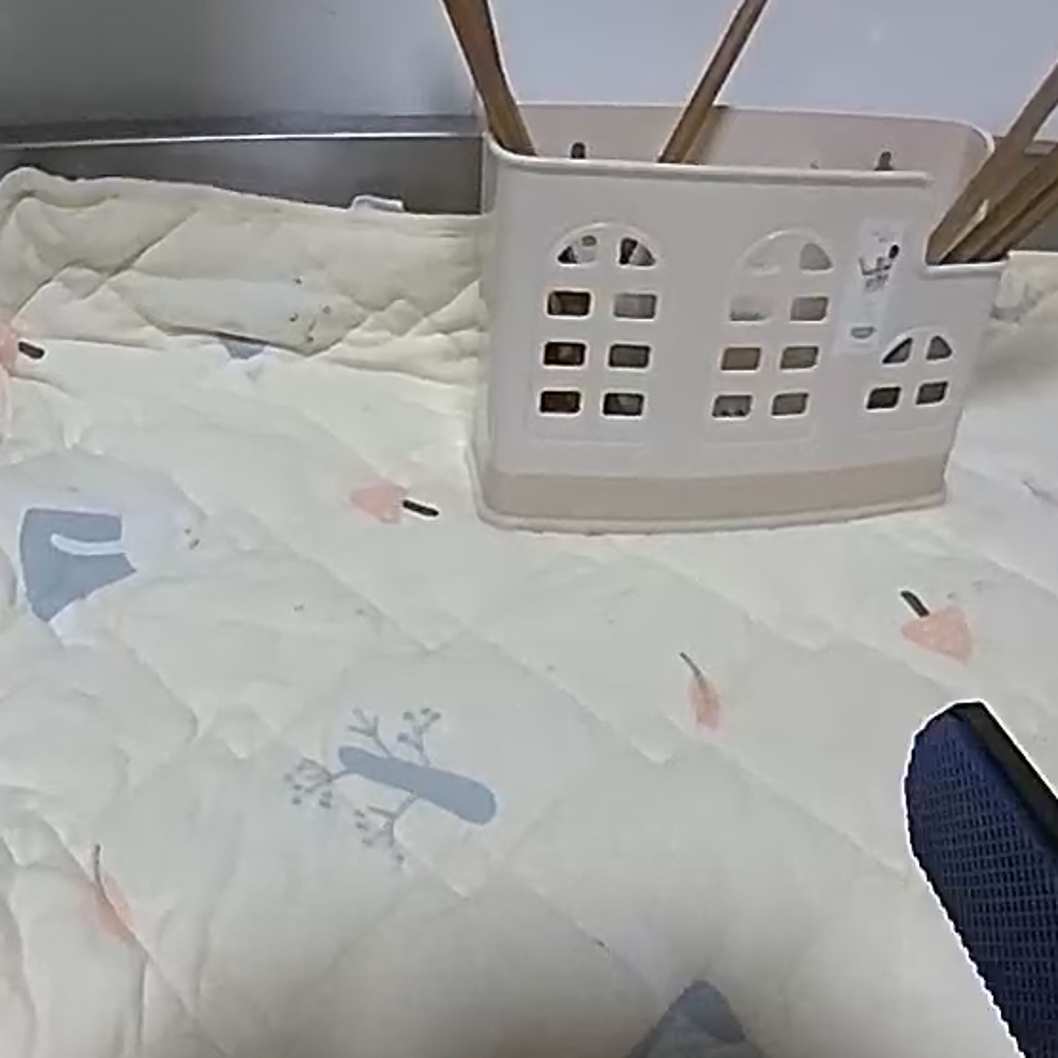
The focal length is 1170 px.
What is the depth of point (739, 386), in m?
0.40
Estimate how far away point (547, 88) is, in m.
0.50
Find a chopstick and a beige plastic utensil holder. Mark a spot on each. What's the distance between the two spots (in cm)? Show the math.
Chopstick: pixel (705, 103), depth: about 38.9 cm
Beige plastic utensil holder: pixel (715, 344), depth: about 39.1 cm
Difference across the image: about 8.3 cm
Depth difference = 39.1 - 38.9 = 0.2 cm
Distance = sqrt(difference across the image^2 + depth difference^2) = sqrt(8.3^2 + 0.2^2) = 8.3 cm
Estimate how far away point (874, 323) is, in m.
0.39
